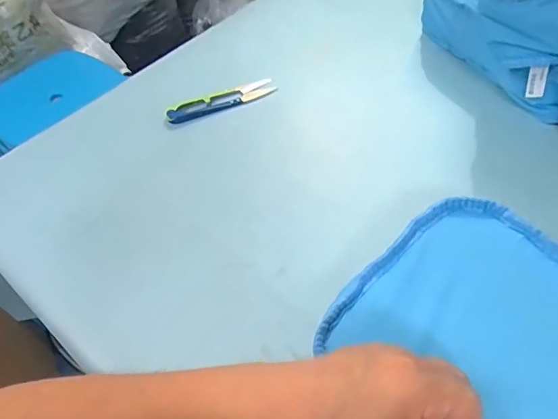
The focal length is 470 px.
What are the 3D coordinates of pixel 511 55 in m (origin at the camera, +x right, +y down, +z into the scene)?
(0.207, -0.136, 0.415)

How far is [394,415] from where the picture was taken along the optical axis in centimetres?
20.3

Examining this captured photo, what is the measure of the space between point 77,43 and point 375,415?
125.9cm

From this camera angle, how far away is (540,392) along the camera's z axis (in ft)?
0.837

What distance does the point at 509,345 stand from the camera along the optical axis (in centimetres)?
27.0

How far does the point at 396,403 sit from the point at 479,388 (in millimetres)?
89

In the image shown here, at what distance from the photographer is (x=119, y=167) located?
470mm

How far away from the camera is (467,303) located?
287 mm

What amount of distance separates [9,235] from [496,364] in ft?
1.361

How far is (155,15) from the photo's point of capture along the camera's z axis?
146.1 centimetres

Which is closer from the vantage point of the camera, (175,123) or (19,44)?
(175,123)

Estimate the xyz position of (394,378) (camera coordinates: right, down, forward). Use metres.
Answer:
(0.052, 0.076, 0.210)

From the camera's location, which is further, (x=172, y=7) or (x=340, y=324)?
(x=172, y=7)

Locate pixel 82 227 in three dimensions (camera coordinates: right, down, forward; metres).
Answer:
(-0.193, 0.018, 0.458)

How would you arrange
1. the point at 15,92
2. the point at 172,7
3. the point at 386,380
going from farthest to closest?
1. the point at 172,7
2. the point at 15,92
3. the point at 386,380

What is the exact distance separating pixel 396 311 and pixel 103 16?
1.304 m

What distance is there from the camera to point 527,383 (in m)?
0.259

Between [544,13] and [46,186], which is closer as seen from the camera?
[544,13]

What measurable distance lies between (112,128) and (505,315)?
1.262 ft

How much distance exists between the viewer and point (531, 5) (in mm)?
379

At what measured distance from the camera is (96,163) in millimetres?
464

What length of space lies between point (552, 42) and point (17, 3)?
42.42 inches

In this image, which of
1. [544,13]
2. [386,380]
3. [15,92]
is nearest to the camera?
[386,380]
